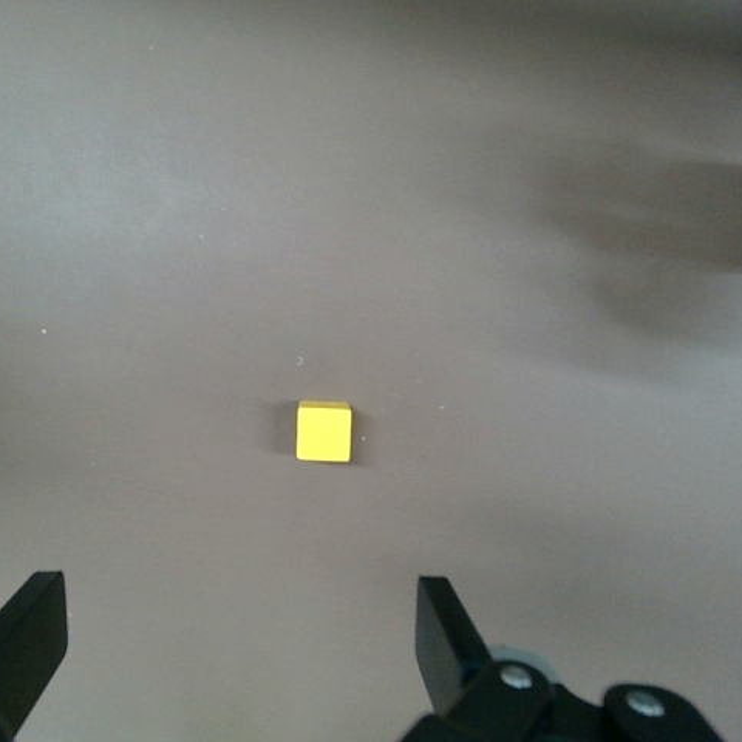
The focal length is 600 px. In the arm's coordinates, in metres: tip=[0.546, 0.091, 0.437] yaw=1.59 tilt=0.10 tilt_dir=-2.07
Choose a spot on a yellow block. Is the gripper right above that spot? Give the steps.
Yellow block: pixel (322, 421)
Going straight down, the gripper lands at: (309, 405)
Gap right in the image ~ 0.013 m
Gap up in the image ~ -0.013 m
Image right, in the arm's axes = (cos(yaw), sin(yaw)) = (cos(1.59), sin(1.59)) = (-0.019, 1.000)
Image up, in the arm's axes = (-sin(yaw), cos(yaw)) = (-1.000, -0.019)
Move = gap right * image right + gap up * image up = 0.013 * (-0.019, 1.000) + (-0.013) * (-1.000, -0.019) = (0.013, 0.013) m
Target = tip + move = (0.546, 0.091) + (0.013, 0.013) = (0.559, 0.104) m
Length of the move = sqrt(0.013**2 + 0.013**2) = 0.018 m
Lined up (within 0.02 m)? 0.018 < 0.02, so yes
